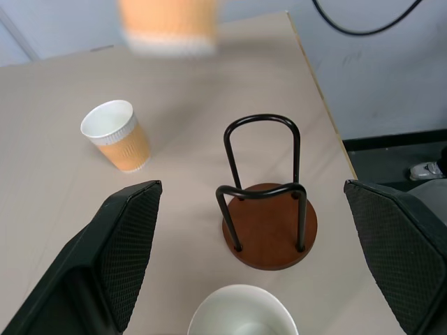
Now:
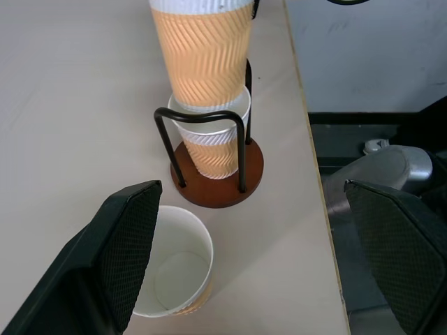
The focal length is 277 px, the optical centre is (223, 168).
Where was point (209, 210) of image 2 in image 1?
[270, 273]
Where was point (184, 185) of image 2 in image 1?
[239, 249]
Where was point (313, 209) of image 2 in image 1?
hidden
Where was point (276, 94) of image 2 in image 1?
[315, 143]
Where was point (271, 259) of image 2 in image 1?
[344, 323]
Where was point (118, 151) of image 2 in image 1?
[169, 218]
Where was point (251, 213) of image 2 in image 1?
[313, 273]
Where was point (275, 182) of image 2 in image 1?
[332, 236]
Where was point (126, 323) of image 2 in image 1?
on the gripper
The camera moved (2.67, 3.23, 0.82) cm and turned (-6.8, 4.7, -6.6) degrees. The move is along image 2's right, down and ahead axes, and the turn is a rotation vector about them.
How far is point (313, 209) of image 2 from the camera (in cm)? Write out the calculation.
Same point in image 1: hidden, so can't triangulate
Depth ≈ 27.5 cm
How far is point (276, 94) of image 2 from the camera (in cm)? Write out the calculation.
Same point in image 1: (315, 143)
Lens distortion: small
Without the rotation = (315, 143) rotated by (6.8, -4.7, 6.6) degrees = (296, 120)
Shift in y = 120 - 94 = 26 px
Pixels from centre = 120 - 168 = -48 px
Depth = (focal length * move down - pixels from centre * move ahead) / shift = (277 * 3.23 - (-48) * 0.82) / 26 = (894.71 - (-39.36)) / 26 = 934.07 / 26 = 35.9 cm
